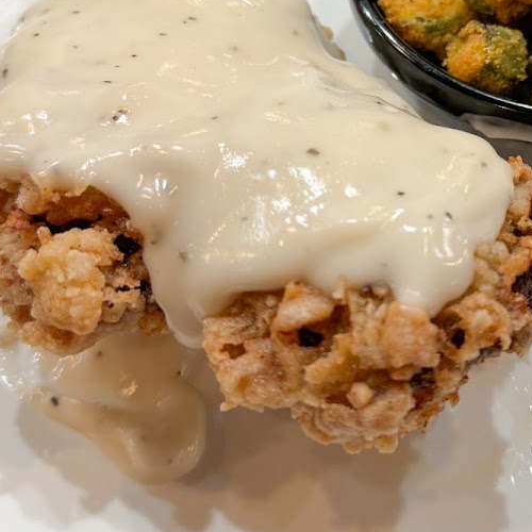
the white gravy at pixel [233, 140] observed depth - 31.4 cm
the white gravy at pixel [233, 140] to the breaded crust at pixel [271, 332] dist - 4.4 cm
d(the black oval bowl at pixel [525, 115], the point at [487, 404]) - 7.4 cm
depth at the breaded crust at pixel [271, 332] - 30.4 cm
sensor-to-black oval bowl at pixel [525, 115] distance - 35.7 cm
the point at [487, 404] depth estimate - 35.0 cm
the point at [149, 481] depth (from camera) - 32.8 cm
